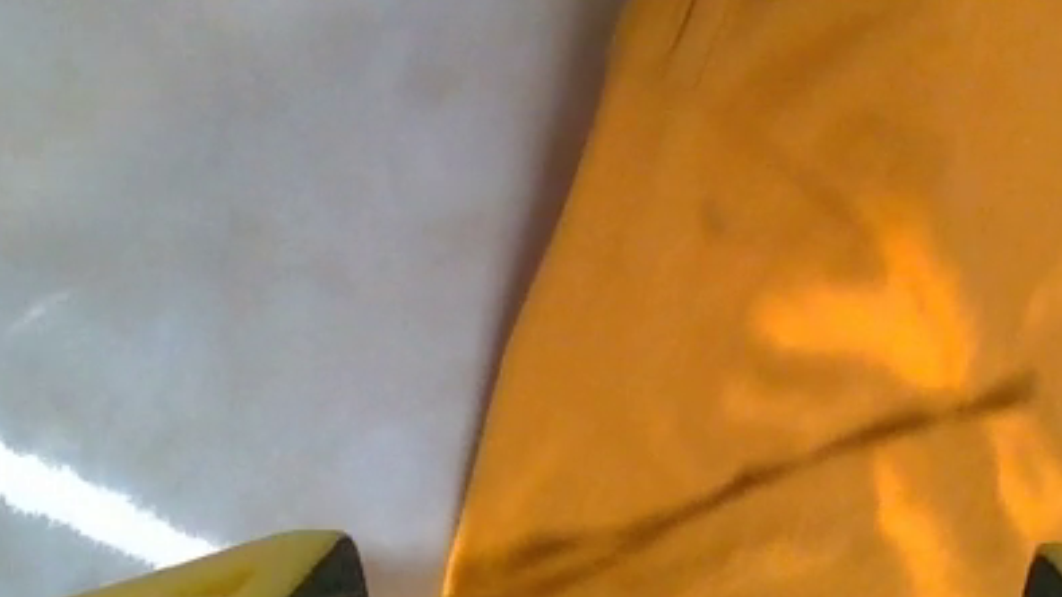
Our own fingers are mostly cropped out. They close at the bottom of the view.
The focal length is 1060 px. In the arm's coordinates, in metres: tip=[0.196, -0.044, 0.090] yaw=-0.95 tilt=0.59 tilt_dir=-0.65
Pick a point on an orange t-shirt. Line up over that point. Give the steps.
Orange t-shirt: at (1049, 87)
Going straight down, the gripper lands at: (398, 295)
Gap right in the image ≈ 0.133 m
Gap up in the image ≈ 0.022 m
Image right, in the arm's axes = (cos(yaw), sin(yaw)) = (cos(-0.95), sin(-0.95)) = (0.582, -0.813)
Image up, in the arm's axes = (-sin(yaw), cos(yaw)) = (0.813, 0.582)
Move = gap right × image right + gap up × image up = 0.133 × (0.582, -0.813) + 0.022 × (0.813, 0.582) = (0.095, -0.095) m
Target = tip + move = (0.196, -0.044) + (0.095, -0.095) = (0.291, -0.139) m
Distance to move = √(0.095² + (-0.095)²) = 0.134 m
Lined up before moving (within 0.02 m)? 0.134 ≥ 0.02, so no
